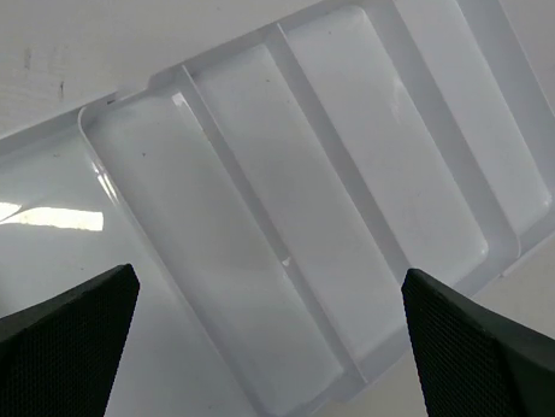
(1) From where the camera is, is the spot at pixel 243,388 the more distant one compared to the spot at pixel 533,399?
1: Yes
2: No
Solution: 1
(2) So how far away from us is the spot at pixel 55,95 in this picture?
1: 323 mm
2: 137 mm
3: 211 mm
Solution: 1
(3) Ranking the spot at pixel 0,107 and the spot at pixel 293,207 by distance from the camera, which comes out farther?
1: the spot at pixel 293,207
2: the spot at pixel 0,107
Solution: 1
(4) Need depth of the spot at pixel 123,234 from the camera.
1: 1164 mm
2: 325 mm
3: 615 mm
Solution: 2
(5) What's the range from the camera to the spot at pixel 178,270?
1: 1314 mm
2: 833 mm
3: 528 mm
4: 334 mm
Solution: 4
